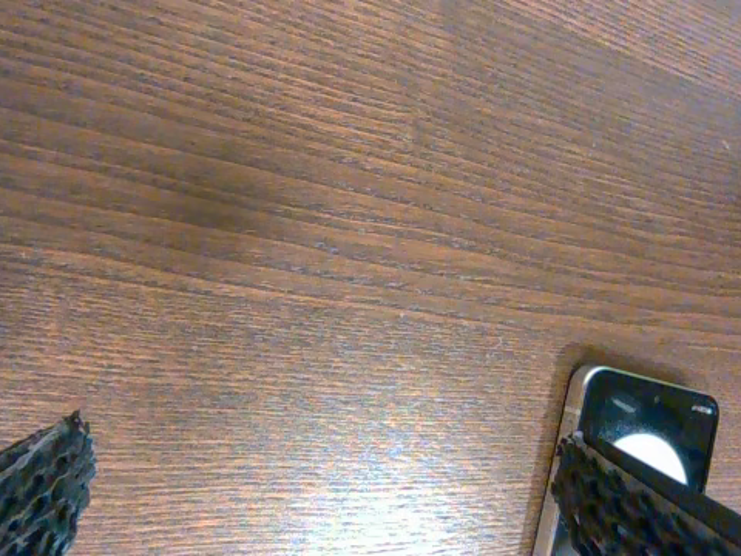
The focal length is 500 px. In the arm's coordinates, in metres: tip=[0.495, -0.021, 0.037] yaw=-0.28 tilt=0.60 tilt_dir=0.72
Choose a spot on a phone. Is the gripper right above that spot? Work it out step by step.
Phone: at (647, 414)
Going straight down, the gripper lands at: (272, 407)
Offset right in the picture ≈ 0.137 m
Offset up in the picture ≈ -0.010 m
Picture right, in the arm's axes = (cos(yaw), sin(yaw)) = (cos(-0.28), sin(-0.28)) = (0.961, -0.276)
Picture up, in the arm's axes = (-sin(yaw), cos(yaw)) = (0.276, 0.961)
Move = offset right × picture right + offset up × picture up = 0.137 × (0.961, -0.276) + (-0.010) × (0.276, 0.961) = (0.129, -0.047) m
Goal = tip + move = (0.495, -0.021) + (0.129, -0.047) = (0.624, -0.068) m
Distance to move = √(0.129² + (-0.047)²) = 0.137 m
Lined up (within 0.02 m)? 0.137 ≥ 0.02, so no
